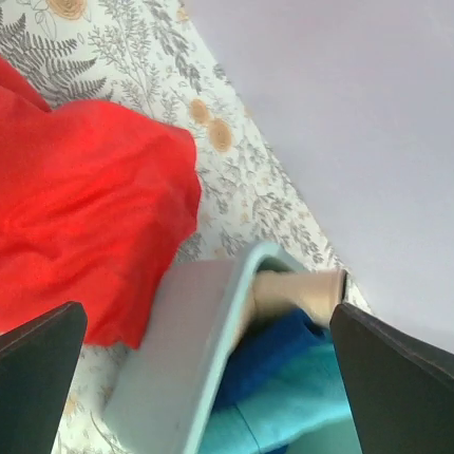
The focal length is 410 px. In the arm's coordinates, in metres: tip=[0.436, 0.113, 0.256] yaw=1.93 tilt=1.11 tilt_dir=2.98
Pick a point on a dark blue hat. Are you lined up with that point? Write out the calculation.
Dark blue hat: pixel (283, 346)
Where the gripper would land if it went straight down: (0, 285)
Gap right in the image ~ 0.143 m
Gap up in the image ~ -0.044 m
Image right, in the arm's axes = (cos(yaw), sin(yaw)) = (cos(1.93), sin(1.93)) = (-0.352, 0.936)
Image up, in the arm's axes = (-sin(yaw), cos(yaw)) = (-0.936, -0.352)
Move = gap right * image right + gap up * image up = 0.143 * (-0.352, 0.936) + (-0.044) * (-0.936, -0.352) = (-0.009, 0.149) m
New position = tip + move = (0.436, 0.113) + (-0.009, 0.149) = (0.427, 0.262) m
Distance to move = sqrt((-0.009)**2 + 0.149**2) = 0.149 m
Lined up (within 0.02 m)? 0.149 >= 0.02, so no
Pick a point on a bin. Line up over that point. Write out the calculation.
Bin: pixel (167, 370)
Where the gripper would land if it went straight down: (0, 285)
Gap right in the image ~ 0.110 m
Gap up in the image ~ -0.072 m
Image right, in the arm's axes = (cos(yaw), sin(yaw)) = (cos(1.93), sin(1.93)) = (-0.352, 0.936)
Image up, in the arm's axes = (-sin(yaw), cos(yaw)) = (-0.936, -0.352)
Move = gap right * image right + gap up * image up = 0.110 * (-0.352, 0.936) + (-0.072) * (-0.936, -0.352) = (0.029, 0.128) m
New position = tip + move = (0.436, 0.113) + (0.029, 0.128) = (0.465, 0.241) m
Distance to move = sqrt(0.029**2 + 0.128**2) = 0.131 m
Lined up to begin with (within 0.02 m)? 0.131 >= 0.02, so no
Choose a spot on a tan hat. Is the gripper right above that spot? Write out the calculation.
Tan hat: pixel (294, 295)
Where the gripper would land if it went straight down: (0, 285)
Gap right in the image ~ 0.162 m
Gap up in the image ~ -0.007 m
Image right, in the arm's axes = (cos(yaw), sin(yaw)) = (cos(1.93), sin(1.93)) = (-0.352, 0.936)
Image up, in the arm's axes = (-sin(yaw), cos(yaw)) = (-0.936, -0.352)
Move = gap right * image right + gap up * image up = 0.162 * (-0.352, 0.936) + (-0.007) * (-0.936, -0.352) = (-0.050, 0.154) m
New position = tip + move = (0.436, 0.113) + (-0.050, 0.154) = (0.386, 0.267) m
Distance to move = sqrt((-0.050)**2 + 0.154**2) = 0.162 m
Lined up (within 0.02 m)? 0.162 >= 0.02, so no
